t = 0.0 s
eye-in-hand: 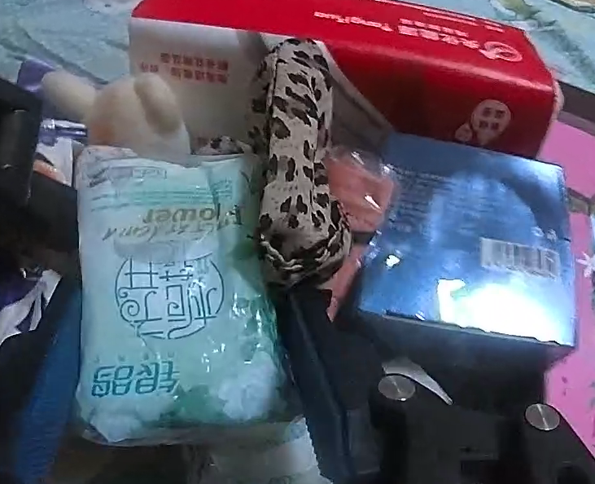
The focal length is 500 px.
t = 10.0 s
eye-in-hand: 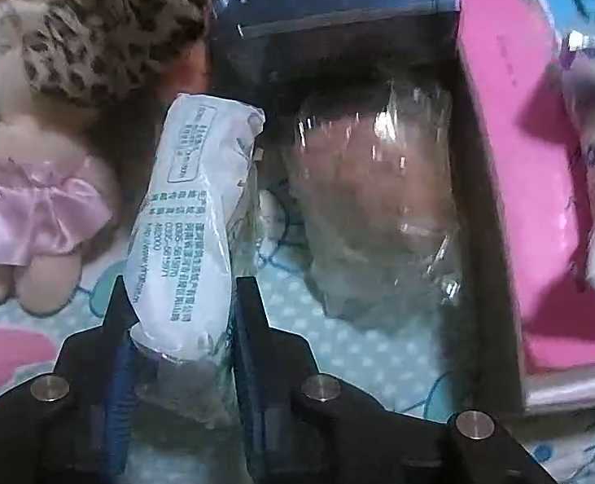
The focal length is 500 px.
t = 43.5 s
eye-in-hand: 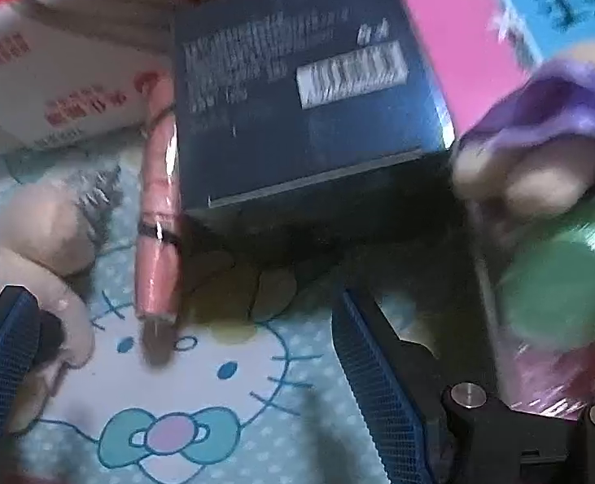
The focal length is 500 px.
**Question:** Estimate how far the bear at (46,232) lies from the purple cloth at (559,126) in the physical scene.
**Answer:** 15.4 cm

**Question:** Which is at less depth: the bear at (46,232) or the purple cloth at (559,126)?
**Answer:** the purple cloth

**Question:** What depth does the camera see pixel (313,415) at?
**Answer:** 16.1 cm

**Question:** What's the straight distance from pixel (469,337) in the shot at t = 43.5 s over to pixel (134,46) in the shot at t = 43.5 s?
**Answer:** 16.1 cm

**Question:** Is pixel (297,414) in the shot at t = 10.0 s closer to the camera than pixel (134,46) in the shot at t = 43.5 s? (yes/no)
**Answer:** yes

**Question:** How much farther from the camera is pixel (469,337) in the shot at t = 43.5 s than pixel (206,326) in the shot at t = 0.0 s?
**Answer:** 5.9 cm

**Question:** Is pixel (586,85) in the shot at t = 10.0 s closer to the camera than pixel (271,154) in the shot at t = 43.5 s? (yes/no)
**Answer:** no

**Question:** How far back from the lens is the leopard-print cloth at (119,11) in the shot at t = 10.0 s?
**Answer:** 11.6 cm

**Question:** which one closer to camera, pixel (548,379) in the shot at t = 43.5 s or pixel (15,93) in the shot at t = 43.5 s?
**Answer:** pixel (548,379) in the shot at t = 43.5 s

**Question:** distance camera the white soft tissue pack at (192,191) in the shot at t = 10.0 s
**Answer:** 10.7 cm

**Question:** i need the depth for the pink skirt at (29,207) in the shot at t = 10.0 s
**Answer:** 14.9 cm

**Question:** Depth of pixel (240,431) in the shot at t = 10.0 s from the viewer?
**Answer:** 15.0 cm

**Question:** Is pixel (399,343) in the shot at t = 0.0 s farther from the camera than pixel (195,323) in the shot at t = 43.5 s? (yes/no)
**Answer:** no

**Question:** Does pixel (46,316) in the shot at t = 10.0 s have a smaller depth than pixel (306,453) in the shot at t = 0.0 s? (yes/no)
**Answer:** no

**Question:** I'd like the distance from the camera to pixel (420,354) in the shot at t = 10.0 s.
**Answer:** 15.5 cm

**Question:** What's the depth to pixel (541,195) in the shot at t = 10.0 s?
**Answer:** 16.3 cm

